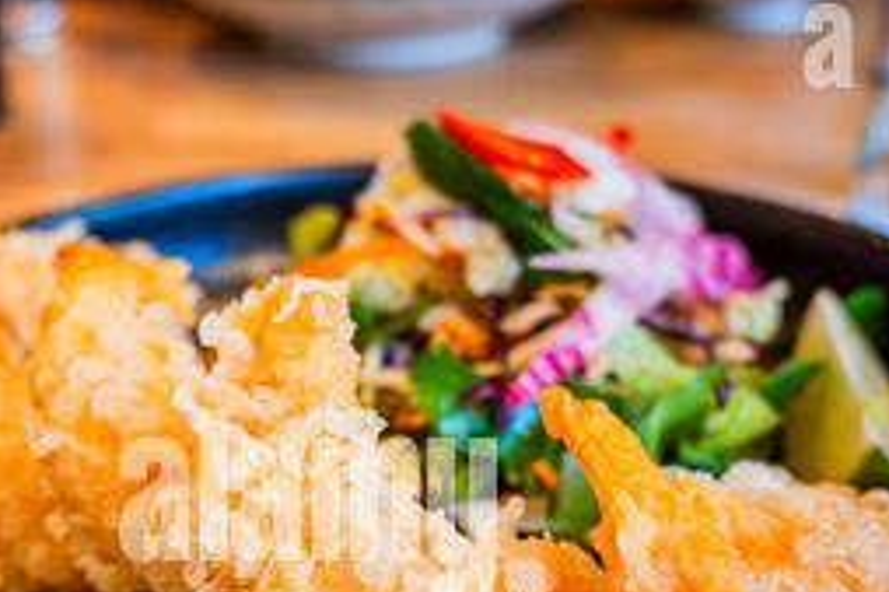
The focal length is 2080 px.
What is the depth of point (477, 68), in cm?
81.8
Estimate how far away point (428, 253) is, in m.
0.494
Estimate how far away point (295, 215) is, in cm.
54.7
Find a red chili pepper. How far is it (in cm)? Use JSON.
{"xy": [512, 148], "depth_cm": 49.7}
